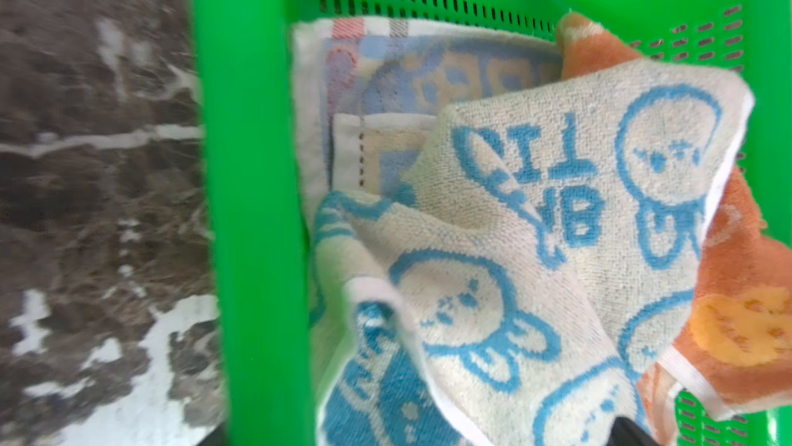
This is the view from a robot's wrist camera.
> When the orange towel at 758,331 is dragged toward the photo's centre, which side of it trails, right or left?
right
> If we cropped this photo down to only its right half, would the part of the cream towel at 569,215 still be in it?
yes
